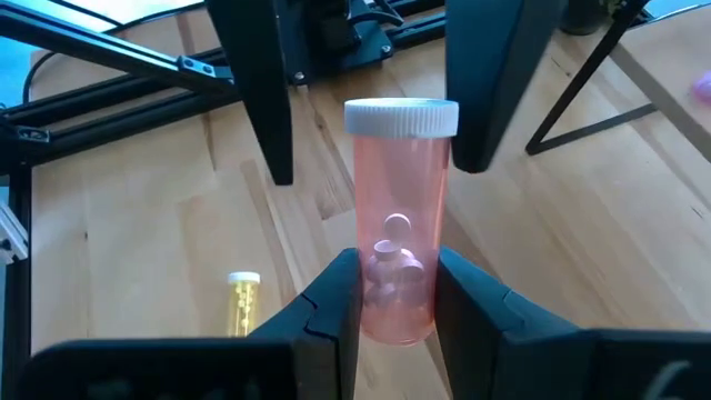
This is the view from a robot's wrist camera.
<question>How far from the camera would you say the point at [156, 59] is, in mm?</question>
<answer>346 millimetres</answer>
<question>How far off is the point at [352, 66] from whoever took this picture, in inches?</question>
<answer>16.2 inches</answer>
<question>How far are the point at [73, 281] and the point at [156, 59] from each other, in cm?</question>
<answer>22.3 centimetres</answer>
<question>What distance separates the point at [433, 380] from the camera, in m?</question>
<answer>0.290 metres</answer>
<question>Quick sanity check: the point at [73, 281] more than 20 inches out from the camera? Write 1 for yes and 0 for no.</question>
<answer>0</answer>
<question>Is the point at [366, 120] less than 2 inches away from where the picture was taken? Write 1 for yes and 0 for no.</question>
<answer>0</answer>
